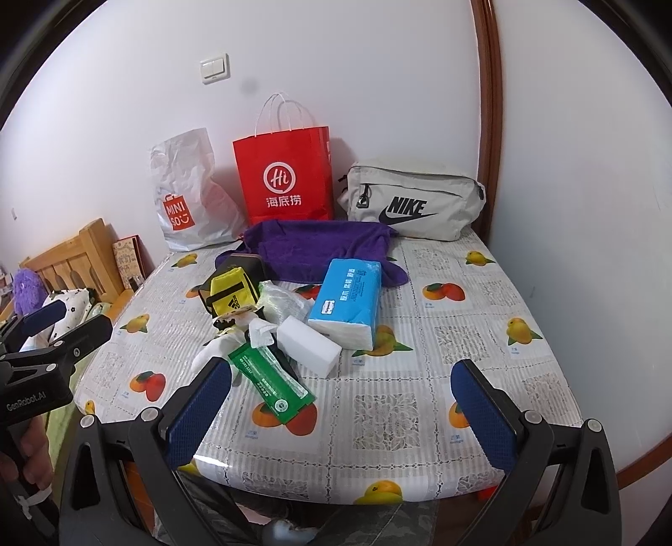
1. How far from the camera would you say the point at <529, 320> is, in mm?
The point at <529, 320> sits about 377 millimeters away.
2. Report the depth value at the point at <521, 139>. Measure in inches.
Looks like 18.9 inches.
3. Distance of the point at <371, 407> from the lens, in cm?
Close to 29.3 centimeters.
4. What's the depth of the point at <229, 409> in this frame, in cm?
The point at <229, 409> sits about 29.1 centimeters away.
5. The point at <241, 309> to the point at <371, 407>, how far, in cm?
22.3 centimeters
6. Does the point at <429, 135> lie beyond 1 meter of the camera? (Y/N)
N
